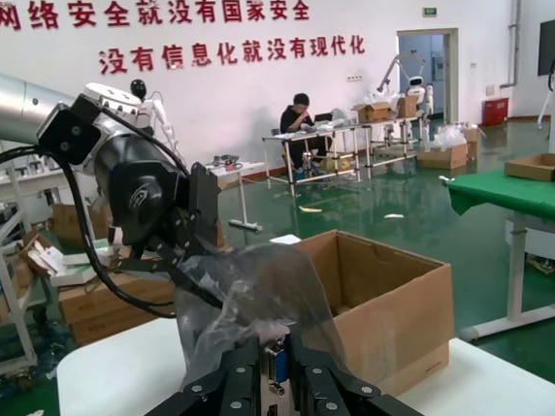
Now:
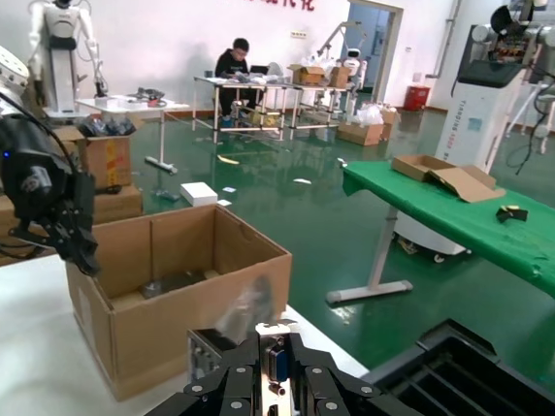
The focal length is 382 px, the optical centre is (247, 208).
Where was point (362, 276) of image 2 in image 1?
[495, 307]
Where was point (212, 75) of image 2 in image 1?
[279, 132]
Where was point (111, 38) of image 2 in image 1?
[181, 120]
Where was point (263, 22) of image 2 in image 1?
[317, 74]
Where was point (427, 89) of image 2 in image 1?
[505, 100]
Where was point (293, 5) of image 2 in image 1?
[343, 52]
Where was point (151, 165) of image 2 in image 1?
[236, 227]
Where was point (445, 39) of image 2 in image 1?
[513, 45]
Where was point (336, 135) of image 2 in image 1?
[416, 165]
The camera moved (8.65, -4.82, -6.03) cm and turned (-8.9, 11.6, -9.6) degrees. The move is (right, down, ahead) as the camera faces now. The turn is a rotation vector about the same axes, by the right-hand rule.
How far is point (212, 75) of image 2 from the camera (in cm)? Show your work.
In image 1: (279, 132)
Lens distortion: small
Corrected for the turn = (279, 132) rotated by (8.9, -11.6, 9.6) degrees = (219, 68)
Disparity in x = 219 - 212 = 7 px, too small to triangulate
Depth: about 459.3 cm
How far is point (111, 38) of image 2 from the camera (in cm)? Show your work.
In image 1: (181, 120)
Lens distortion: small
Corrected for the turn = (181, 120) rotated by (8.9, -11.6, 9.6) degrees = (115, 30)
Disparity in y = 30 - 38 = -8 px, too small to triangulate
Depth: about 443.4 cm
